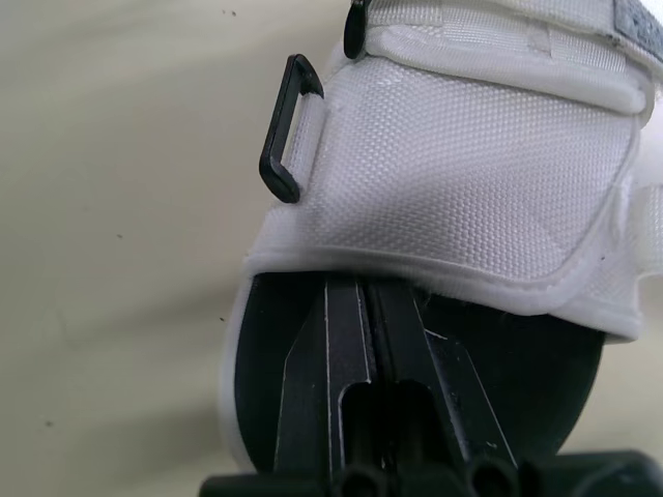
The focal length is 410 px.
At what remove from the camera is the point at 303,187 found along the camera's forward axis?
8.9 centimetres

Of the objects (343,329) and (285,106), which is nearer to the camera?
(343,329)

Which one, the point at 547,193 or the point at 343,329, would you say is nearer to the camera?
the point at 343,329

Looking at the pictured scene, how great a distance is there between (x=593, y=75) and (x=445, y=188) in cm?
5.3

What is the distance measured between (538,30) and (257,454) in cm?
11.8

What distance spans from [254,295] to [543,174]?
0.236 feet

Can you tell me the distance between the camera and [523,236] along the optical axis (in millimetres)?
86

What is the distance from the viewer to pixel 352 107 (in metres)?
0.095

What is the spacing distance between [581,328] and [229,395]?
8.6 cm

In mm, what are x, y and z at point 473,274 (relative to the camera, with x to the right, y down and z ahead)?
(28, 5, 80)

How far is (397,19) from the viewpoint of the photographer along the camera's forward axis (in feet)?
0.328

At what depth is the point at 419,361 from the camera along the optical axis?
2.46 inches

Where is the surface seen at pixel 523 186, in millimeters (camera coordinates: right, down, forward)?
(43, -14, 91)

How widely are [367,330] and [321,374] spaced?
0.011m

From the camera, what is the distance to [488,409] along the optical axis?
0.198ft

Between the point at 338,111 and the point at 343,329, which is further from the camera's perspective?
the point at 338,111

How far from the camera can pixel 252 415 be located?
0.087 meters

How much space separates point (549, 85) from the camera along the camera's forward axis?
0.318ft

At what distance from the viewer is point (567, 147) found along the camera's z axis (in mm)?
98

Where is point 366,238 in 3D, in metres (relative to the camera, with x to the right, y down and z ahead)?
(0.006, -0.002, 0.081)

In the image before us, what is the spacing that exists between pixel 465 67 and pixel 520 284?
0.168 ft
